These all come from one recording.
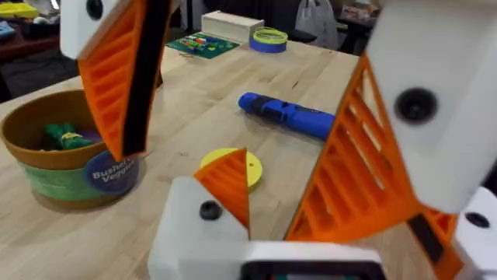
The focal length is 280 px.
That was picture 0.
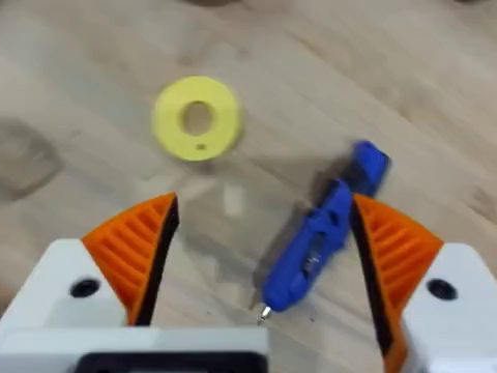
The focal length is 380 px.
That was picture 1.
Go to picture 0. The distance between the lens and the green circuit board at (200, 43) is 0.851 m.
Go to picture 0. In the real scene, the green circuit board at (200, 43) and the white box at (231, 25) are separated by 0.131 m, point to point.
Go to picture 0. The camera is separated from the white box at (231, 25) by 0.906 m.
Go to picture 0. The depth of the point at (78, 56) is 0.162 m.
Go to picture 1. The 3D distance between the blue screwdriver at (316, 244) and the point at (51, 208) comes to 0.278 m.
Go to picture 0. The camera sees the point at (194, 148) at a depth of 0.452 m.
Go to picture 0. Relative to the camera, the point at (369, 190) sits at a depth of 0.121 m.
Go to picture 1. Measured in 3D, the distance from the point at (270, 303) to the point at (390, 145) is 0.220 m.
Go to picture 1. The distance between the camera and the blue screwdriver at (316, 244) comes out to 0.387 m.
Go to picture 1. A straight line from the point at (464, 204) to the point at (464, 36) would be 0.193 m long.
